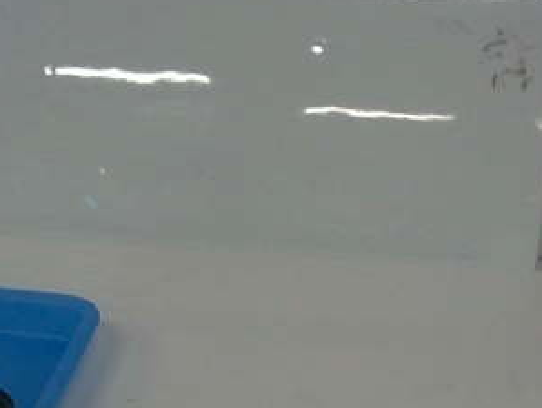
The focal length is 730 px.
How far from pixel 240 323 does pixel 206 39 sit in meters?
0.289

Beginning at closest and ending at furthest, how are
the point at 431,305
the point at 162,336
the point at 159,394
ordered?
1. the point at 159,394
2. the point at 162,336
3. the point at 431,305

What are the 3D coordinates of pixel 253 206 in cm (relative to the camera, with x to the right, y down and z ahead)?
(-1.8, 0.4, 74.8)

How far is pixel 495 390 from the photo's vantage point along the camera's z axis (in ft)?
1.804

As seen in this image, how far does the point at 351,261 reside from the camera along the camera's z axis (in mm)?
721

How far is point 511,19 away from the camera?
72.1 cm

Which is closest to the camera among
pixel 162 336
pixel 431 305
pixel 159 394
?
pixel 159 394

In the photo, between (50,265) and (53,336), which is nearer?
(53,336)

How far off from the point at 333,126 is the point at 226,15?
149mm

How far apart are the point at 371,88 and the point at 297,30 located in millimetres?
92

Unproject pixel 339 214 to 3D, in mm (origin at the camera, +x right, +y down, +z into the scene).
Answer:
(69, 11, 748)

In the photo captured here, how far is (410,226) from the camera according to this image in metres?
0.748

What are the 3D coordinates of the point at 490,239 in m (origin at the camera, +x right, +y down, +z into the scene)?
(0.224, 0.037, 0.749)

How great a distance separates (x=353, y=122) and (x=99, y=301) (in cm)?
30.5

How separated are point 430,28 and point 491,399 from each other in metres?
0.365

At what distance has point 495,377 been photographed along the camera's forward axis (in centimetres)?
56.5

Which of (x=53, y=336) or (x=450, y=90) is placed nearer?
(x=53, y=336)

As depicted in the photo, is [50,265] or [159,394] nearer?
[159,394]

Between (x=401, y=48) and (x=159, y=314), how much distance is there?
1.139 feet

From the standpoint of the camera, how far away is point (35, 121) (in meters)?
0.740

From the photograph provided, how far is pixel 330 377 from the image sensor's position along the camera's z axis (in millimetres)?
552

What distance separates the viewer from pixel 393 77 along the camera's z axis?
0.729 meters

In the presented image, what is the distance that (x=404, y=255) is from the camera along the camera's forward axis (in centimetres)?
75.1
